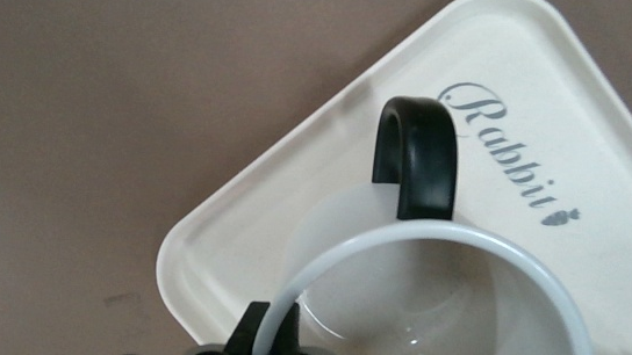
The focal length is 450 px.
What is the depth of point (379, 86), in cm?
20.4
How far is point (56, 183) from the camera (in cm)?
22.6
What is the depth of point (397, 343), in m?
0.195
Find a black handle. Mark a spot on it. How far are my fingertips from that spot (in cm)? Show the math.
Where the fingertips would meet: pixel (269, 344), depth ~ 16.4 cm
Black handle: pixel (416, 159), depth ~ 11.4 cm
Forward = object depth - fingertip depth = 11.4 - 16.4 = -5.0 cm
Right of the fingertips ~ 4.0 cm
Down from the fingertips ~ -6.6 cm
Total distance = sqrt(forward**2 + right**2 + down**2) = sqrt((-5.0)**2 + 4.0**2 + (-6.6)**2) = 9.2 cm
